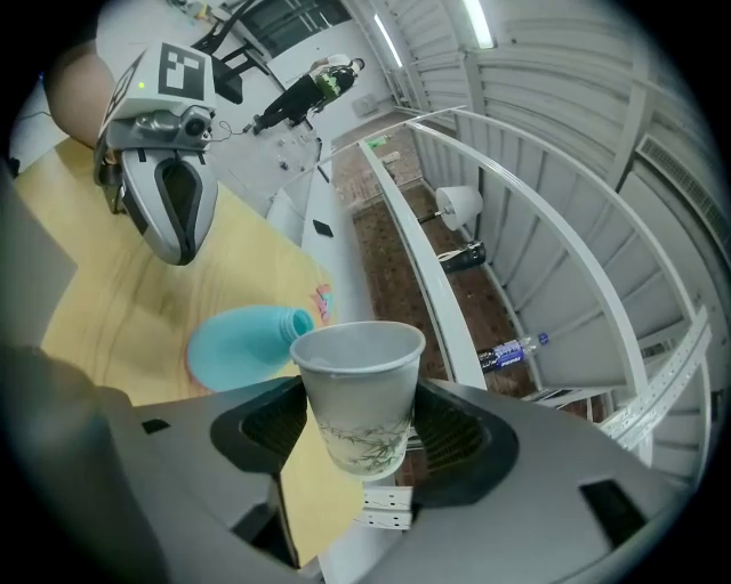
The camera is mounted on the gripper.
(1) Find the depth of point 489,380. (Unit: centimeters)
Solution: Looks like 71.2 cm.
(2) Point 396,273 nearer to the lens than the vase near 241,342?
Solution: No
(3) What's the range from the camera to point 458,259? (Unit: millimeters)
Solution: It's roughly 503 mm from the lens.
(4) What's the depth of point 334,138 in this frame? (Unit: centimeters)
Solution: 405.3 cm from the camera.
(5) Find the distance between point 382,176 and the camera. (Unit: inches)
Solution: It's 28.2 in away.
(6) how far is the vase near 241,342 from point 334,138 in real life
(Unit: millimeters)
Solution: My estimate is 6123 mm.
